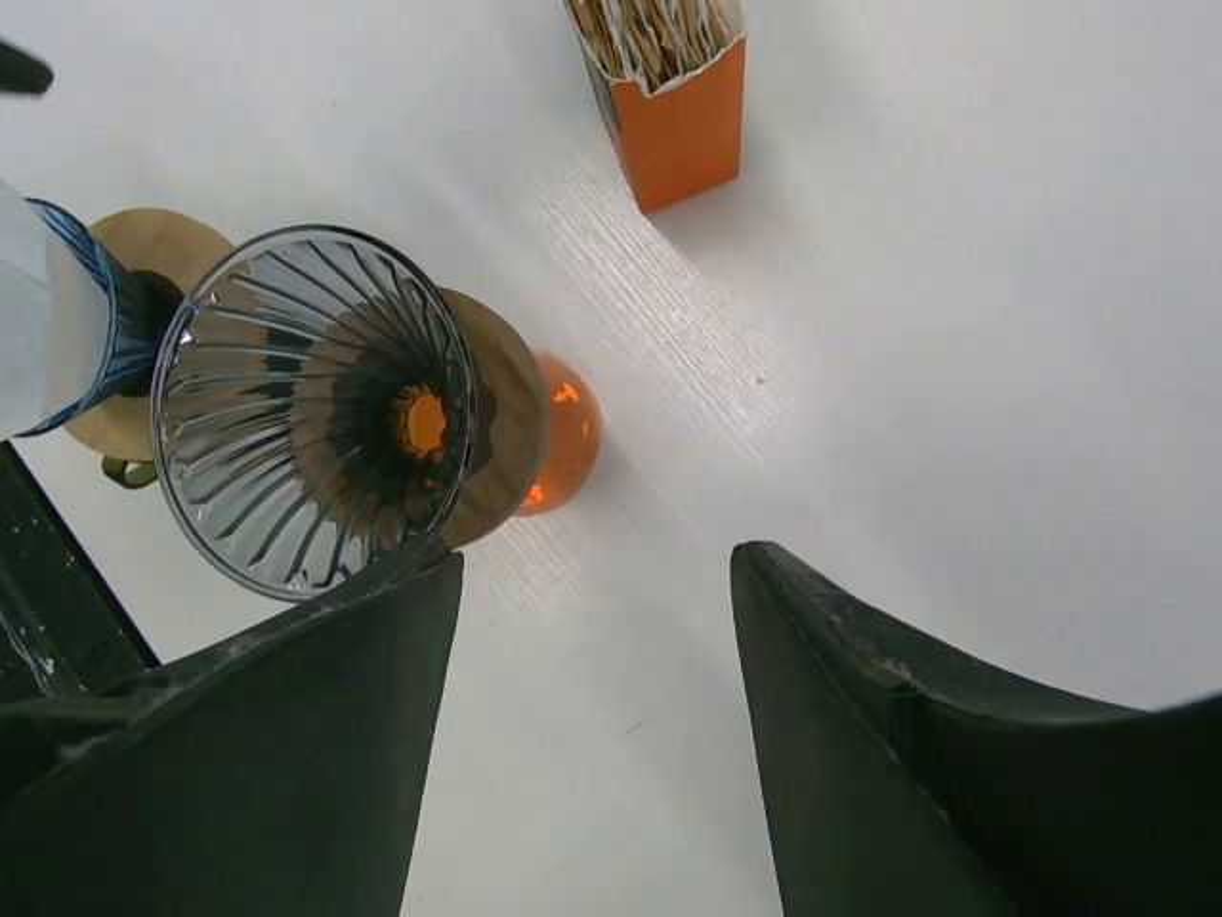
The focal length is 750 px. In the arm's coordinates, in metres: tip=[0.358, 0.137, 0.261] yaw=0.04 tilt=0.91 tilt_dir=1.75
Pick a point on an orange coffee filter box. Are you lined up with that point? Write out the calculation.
Orange coffee filter box: pixel (663, 58)
Where the gripper would land if it went straight down: (687, 502)
Offset right in the image ≈ 0.000 m
Offset up in the image ≈ 0.170 m
Image right, in the arm's axes = (cos(yaw), sin(yaw)) = (cos(0.04), sin(0.04)) = (0.999, 0.040)
Image up, in the arm's axes = (-sin(yaw), cos(yaw)) = (-0.040, 0.999)
Move = offset right × image right + offset up × image up = 0.000 × (0.999, 0.040) + 0.170 × (-0.040, 0.999) = (-0.007, 0.170) m
Target = tip + move = (0.358, 0.137) + (-0.007, 0.170) = (0.351, 0.307) m
Length of the move = √((-0.007)² + 0.170²) = 0.170 m
Lined up (within 0.02 m)? 0.170 ≥ 0.02, so no
